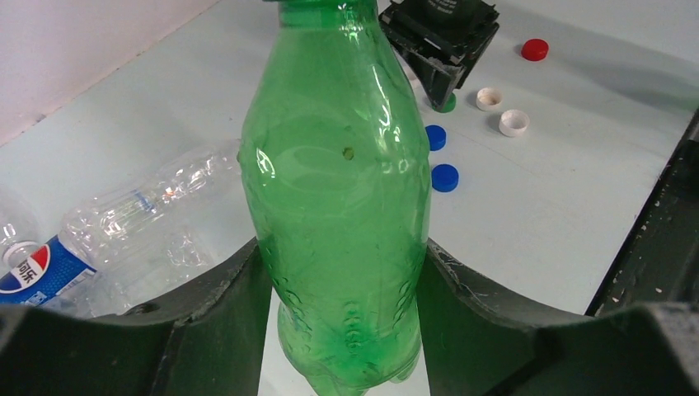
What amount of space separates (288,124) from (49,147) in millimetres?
576

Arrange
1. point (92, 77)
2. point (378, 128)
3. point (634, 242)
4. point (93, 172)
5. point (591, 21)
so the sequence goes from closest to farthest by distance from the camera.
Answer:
point (378, 128)
point (634, 242)
point (93, 172)
point (591, 21)
point (92, 77)

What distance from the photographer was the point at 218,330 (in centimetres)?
7.9

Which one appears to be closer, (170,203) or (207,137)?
(170,203)

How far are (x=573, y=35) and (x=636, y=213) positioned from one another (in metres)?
0.278

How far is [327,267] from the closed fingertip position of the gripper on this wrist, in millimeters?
49

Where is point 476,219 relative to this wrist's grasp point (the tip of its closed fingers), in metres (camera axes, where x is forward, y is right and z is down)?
(0.215, 0.131, 0.004)

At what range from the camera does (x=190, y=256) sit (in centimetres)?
37.5

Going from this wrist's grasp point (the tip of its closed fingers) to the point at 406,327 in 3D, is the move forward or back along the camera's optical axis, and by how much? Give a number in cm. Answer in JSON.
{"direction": "back", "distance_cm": 2.4}

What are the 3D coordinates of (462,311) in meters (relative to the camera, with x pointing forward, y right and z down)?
(0.086, 0.027, 0.027)

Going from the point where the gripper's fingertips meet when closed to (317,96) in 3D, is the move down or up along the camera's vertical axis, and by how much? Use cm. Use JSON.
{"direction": "up", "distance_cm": 4.3}

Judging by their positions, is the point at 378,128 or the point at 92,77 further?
the point at 92,77

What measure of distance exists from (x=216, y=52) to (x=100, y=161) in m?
0.237

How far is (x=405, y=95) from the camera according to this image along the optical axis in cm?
9.6

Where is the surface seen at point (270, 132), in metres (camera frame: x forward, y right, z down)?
(0.090, -0.021, -0.017)

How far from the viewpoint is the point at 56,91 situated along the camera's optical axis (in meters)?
0.539

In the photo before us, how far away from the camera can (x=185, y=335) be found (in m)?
0.062

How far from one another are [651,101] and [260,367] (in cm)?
51.4

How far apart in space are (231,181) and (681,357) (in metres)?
0.413

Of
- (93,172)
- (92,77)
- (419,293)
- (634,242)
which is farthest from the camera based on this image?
(92,77)

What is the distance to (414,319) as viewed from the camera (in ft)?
0.422

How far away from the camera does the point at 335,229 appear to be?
0.307 feet

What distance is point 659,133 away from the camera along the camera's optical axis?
391mm

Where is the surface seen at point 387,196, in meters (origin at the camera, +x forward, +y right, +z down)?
(0.092, 0.009, -0.001)

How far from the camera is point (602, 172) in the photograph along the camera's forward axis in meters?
0.374

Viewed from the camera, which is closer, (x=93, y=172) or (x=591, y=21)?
(x=93, y=172)

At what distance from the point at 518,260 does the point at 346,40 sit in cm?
31.6
